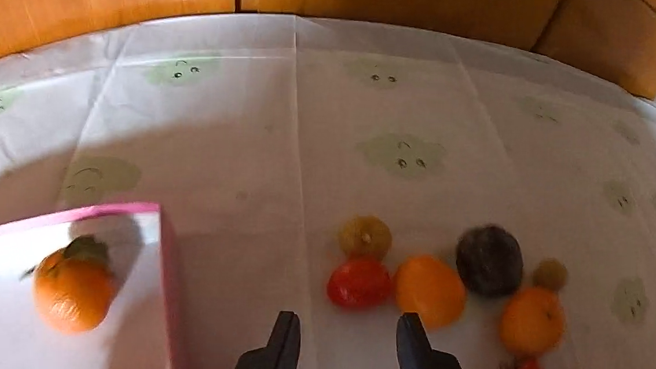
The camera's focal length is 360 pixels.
The small yellow fruit at pixel (363,235) less wide than 0.049 m? Reply YES or NO.
=> YES
will need to grip the red tomato at pixel (360,282), how wide is it
Reply in plain English.
=> I'd put it at 0.031 m.
